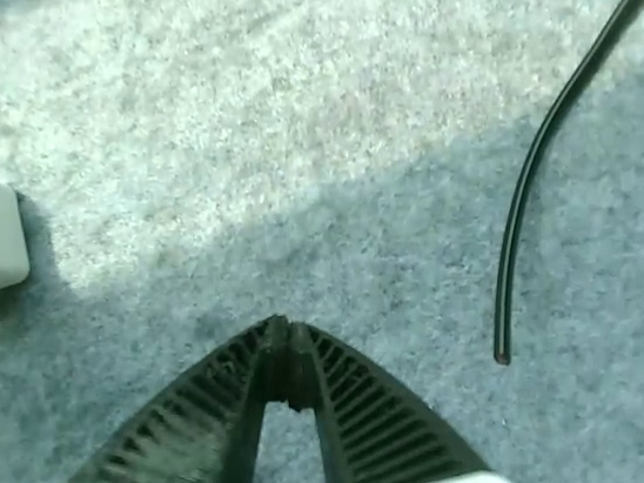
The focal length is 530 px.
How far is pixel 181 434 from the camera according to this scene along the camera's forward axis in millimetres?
83

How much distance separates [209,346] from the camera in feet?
0.482

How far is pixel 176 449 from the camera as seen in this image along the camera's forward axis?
0.080 metres

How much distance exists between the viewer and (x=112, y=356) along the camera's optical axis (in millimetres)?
147

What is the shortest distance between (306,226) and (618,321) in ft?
0.293

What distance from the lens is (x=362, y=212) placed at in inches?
5.90

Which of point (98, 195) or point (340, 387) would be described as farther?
point (98, 195)

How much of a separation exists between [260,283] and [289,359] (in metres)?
0.043

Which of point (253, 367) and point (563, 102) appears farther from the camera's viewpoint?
point (563, 102)

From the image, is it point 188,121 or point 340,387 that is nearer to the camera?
point 340,387

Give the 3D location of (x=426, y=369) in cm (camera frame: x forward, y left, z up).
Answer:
(14.4, -2.8, -3.5)

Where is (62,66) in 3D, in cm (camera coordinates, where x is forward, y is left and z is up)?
(16.0, 7.8, 5.3)

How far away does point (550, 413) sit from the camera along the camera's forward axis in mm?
141

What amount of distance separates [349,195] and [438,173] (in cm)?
2.6

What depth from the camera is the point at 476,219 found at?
0.149 metres

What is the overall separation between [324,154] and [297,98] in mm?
19

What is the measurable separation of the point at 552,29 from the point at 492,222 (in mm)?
61

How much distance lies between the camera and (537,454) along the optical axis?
0.140 metres

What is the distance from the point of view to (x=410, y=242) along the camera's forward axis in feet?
0.487

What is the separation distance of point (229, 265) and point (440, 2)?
0.100 m

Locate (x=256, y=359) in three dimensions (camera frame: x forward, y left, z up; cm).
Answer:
(10.1, 1.2, -2.2)
